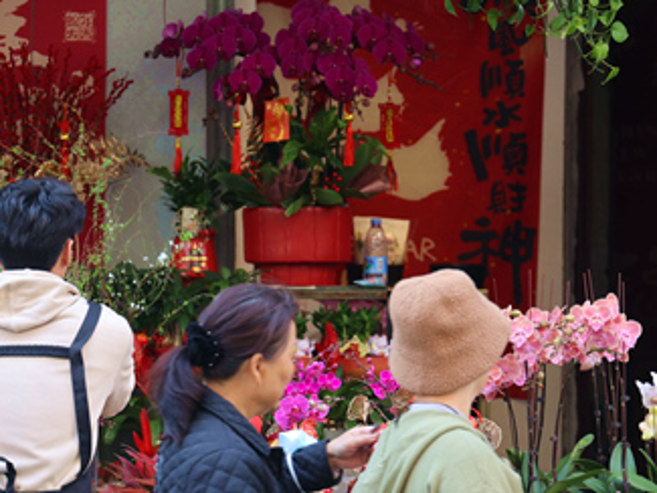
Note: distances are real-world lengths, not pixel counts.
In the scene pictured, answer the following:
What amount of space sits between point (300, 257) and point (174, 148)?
37.5 inches

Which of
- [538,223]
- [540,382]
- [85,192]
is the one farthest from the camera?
[538,223]

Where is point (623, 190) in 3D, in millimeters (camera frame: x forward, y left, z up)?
(18063, -1477, 278)

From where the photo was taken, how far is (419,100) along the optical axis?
16.7 metres

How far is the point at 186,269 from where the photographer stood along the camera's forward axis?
41.4ft

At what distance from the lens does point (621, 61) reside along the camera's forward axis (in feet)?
59.8

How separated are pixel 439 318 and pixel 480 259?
1026 cm

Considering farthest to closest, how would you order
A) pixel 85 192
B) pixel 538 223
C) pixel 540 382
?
pixel 538 223 → pixel 85 192 → pixel 540 382

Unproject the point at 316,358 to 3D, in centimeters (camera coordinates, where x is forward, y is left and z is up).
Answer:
(1054, 4, -33)

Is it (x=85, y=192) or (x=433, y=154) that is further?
(x=433, y=154)

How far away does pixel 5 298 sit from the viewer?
7.34 metres

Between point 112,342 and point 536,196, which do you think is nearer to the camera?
point 112,342

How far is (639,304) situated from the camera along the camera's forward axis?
1844 cm

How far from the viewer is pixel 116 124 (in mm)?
13635

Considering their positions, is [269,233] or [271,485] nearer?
[271,485]

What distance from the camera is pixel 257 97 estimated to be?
12625mm

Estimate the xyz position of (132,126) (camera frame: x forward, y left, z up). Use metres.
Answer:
(13.66, 0.74, 0.45)

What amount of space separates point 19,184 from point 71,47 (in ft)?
20.0

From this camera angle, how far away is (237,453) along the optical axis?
6811 mm

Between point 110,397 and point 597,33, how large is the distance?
2.95 metres

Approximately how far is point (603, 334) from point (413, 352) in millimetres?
2499

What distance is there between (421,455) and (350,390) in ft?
15.0

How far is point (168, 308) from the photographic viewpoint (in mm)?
11267
